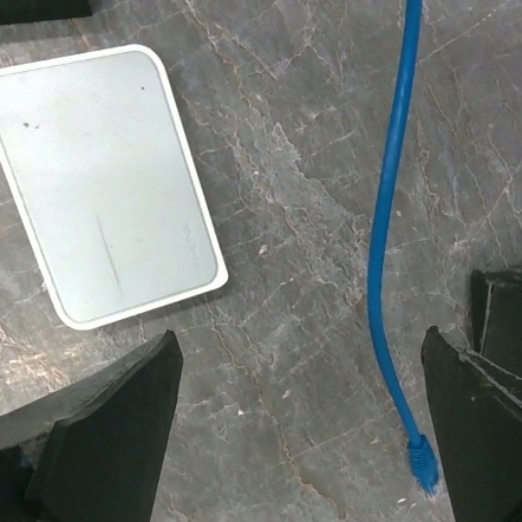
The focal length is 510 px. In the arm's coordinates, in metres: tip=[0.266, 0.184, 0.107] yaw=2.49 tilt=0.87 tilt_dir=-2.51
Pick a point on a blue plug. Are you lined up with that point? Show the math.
Blue plug: pixel (422, 461)
Going straight down, the gripper lands at: (236, 307)
Error right in the image ≈ 0.101 m
Error up in the image ≈ -0.088 m
Image right, in the arm's axes = (cos(yaw), sin(yaw)) = (cos(2.49), sin(2.49)) = (-0.795, 0.606)
Image up, in the arm's axes = (-sin(yaw), cos(yaw)) = (-0.606, -0.795)
Move = error right · image right + error up · image up = 0.101 · (-0.795, 0.606) + (-0.088) · (-0.606, -0.795) = (-0.027, 0.131) m
Goal = tip + move = (0.266, 0.184) + (-0.027, 0.131) = (0.239, 0.315) m
Distance to move = √((-0.027)² + 0.131²) = 0.134 m
Lined up (within 0.02 m)? 0.134 ≥ 0.02, so no
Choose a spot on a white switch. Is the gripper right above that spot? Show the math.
White switch: pixel (104, 183)
Going straight down, the gripper lands at: (236, 307)
Error right in the image ≈ -0.057 m
Error up in the image ≈ 0.053 m
Image right, in the arm's axes = (cos(yaw), sin(yaw)) = (cos(2.49), sin(2.49)) = (-0.795, 0.606)
Image up, in the arm's axes = (-sin(yaw), cos(yaw)) = (-0.606, -0.795)
Move = error right · image right + error up · image up = -0.057 · (-0.795, 0.606) + 0.053 · (-0.606, -0.795) = (0.013, -0.077) m
Goal = tip + move = (0.266, 0.184) + (0.013, -0.077) = (0.279, 0.107) m
Distance to move = √(0.013² + (-0.077)²) = 0.078 m
Lined up (within 0.02 m)? 0.078 ≥ 0.02, so no
